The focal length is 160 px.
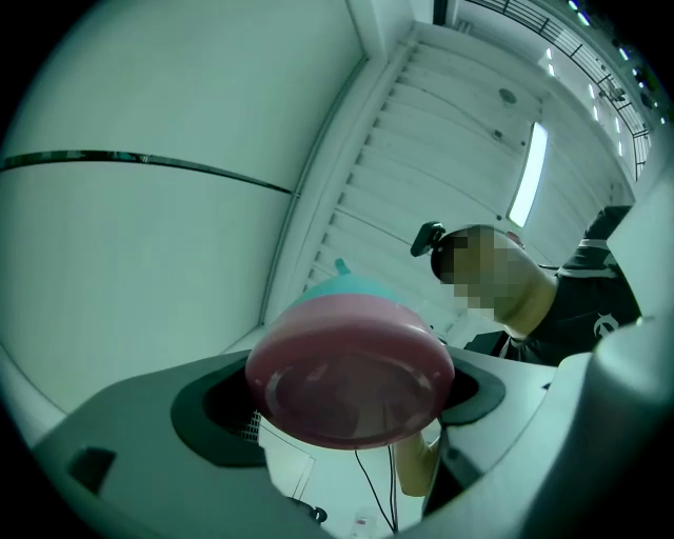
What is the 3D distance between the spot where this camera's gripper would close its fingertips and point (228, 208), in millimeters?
1193

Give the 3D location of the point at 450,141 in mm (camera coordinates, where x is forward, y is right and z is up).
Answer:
(1220, 1122, 1365)

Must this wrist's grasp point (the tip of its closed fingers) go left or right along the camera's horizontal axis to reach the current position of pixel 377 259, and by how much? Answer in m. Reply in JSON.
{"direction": "right", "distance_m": 0.369}

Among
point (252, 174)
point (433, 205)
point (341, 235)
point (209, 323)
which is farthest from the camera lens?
point (341, 235)

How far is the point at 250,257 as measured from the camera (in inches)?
51.94

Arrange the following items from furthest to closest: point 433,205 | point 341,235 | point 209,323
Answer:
point 341,235 → point 433,205 → point 209,323

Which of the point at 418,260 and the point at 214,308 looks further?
the point at 418,260

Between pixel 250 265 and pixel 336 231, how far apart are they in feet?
3.280

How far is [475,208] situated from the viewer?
1311mm

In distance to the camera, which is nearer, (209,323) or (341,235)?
(209,323)

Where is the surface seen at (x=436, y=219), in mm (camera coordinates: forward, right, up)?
(1465, 951, 527)

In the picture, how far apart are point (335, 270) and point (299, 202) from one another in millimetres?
870

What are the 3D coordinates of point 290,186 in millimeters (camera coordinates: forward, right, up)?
(1351, -499, 785)

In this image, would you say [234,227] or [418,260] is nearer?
[234,227]

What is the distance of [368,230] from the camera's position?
170.8 centimetres

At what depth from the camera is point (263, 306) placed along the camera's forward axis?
1.899m

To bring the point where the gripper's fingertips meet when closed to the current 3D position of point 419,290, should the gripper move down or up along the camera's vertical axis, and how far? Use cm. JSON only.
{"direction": "down", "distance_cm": 16.2}

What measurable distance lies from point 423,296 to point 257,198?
1874 mm

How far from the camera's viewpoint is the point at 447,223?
144.2 cm

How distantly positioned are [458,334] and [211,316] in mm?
2590

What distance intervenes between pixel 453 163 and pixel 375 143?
85.7 centimetres

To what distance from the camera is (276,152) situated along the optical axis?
3.235ft

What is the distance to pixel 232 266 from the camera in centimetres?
116.3

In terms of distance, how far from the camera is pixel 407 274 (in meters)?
1.685

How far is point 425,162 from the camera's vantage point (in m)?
1.363

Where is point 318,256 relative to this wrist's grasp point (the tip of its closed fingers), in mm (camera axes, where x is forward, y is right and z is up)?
(1845, -318, 232)

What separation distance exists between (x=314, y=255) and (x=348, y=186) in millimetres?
898
